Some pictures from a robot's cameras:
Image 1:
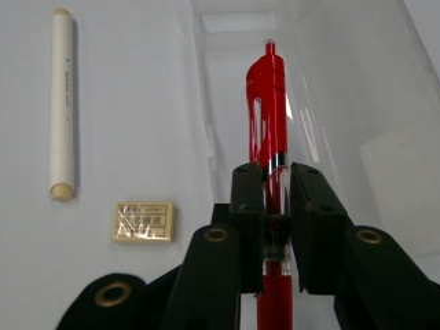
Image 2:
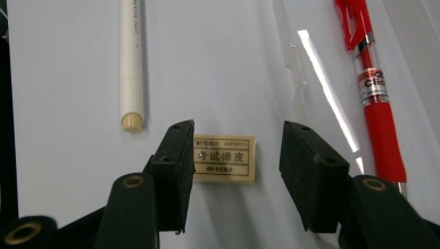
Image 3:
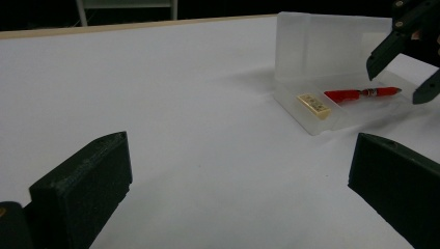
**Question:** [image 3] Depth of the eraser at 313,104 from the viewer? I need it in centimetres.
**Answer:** About 24 cm

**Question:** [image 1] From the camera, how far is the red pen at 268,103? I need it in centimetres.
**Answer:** About 9 cm

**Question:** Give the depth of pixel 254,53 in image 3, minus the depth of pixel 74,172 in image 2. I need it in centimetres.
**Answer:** 23 cm

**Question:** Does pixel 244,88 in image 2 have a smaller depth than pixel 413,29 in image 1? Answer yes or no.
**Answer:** Yes

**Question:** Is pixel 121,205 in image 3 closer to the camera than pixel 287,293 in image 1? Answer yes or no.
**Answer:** No

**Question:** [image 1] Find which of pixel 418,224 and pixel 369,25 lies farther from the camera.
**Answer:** Pixel 369,25

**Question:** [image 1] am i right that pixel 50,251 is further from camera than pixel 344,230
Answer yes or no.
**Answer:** Yes

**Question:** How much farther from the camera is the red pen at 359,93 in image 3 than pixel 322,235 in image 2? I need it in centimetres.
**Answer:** 17 cm

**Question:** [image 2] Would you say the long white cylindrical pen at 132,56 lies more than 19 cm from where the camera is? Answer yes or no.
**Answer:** No

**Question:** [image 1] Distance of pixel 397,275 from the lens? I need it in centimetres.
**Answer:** About 5 cm

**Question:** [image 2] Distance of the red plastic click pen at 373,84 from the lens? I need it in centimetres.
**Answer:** About 13 cm

